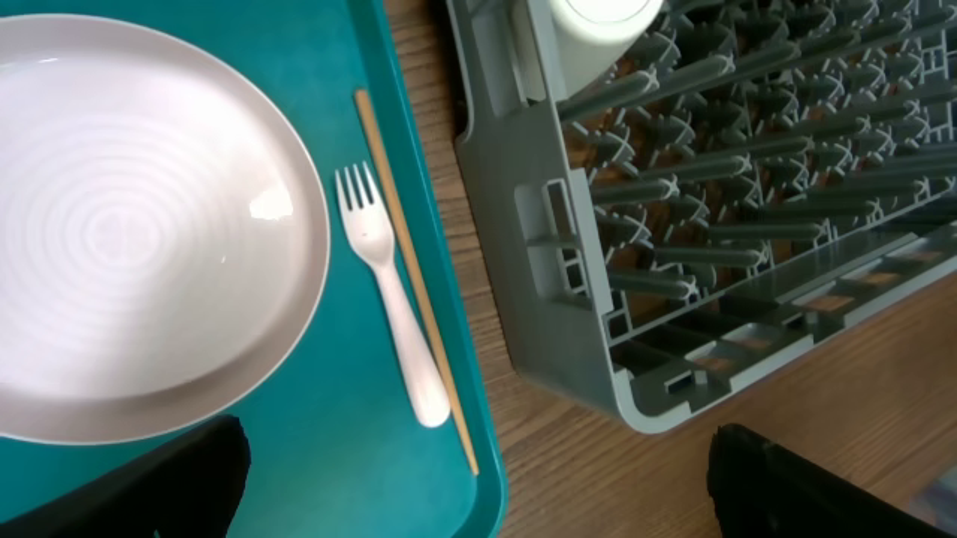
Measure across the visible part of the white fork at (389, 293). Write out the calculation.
Actual size ~ 15.5 cm
Edge pixels: (349, 171), (434, 426)
Size in pixels = sqrt((434 - 349)**2 + (426 - 171)**2) = 269 px
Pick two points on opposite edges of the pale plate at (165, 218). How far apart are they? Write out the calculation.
Actual size ~ 18.3 cm
Edge pixels: (164, 35), (164, 431)
Size in pixels = 431 - 35 = 396 px
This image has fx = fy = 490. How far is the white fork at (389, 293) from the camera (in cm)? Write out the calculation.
Distance = focal length * actual size / size in pixels = 490 * 15.5 / 269 = 28.2 cm
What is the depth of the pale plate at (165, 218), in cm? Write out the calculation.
Distance = focal length * actual size / size in pixels = 490 * 18.3 / 396 = 22.6 cm
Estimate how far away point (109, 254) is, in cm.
22.4
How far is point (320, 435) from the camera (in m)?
0.271
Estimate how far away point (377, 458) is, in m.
0.284
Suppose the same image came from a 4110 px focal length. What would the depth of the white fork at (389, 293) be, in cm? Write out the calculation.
Distance = focal length * actual size / size in pixels = 4110 * 15.5 / 269 = 236.8 cm
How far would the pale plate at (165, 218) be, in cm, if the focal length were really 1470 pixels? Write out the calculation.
Distance = focal length * actual size / size in pixels = 1470 * 18.3 / 396 = 67.9 cm
